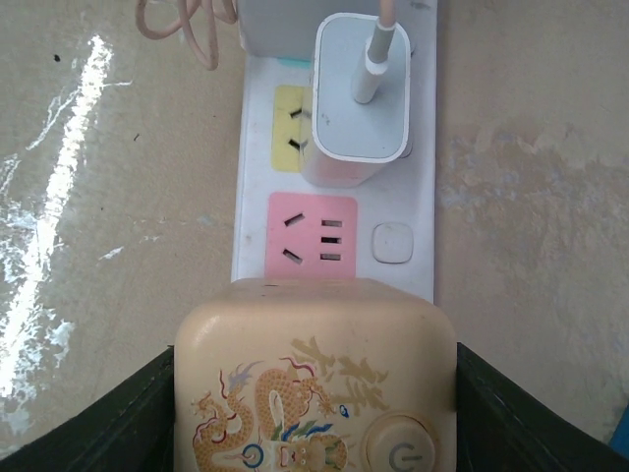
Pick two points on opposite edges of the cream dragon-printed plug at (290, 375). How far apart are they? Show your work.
Real span: about 5.6 cm
Endpoints: (175, 375), (454, 375)
Span in the image = 454 - 175 = 279 px
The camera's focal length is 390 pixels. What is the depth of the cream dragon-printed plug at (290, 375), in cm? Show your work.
Distance from the camera = focal length * real span / span in the image = 390 * 5.6 / 279 = 7.8 cm
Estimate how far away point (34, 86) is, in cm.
17.8
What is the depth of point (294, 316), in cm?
7.5
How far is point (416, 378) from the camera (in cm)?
7.7
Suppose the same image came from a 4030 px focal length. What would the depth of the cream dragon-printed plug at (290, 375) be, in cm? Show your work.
Distance from the camera = focal length * real span / span in the image = 4030 * 5.6 / 279 = 80.9 cm
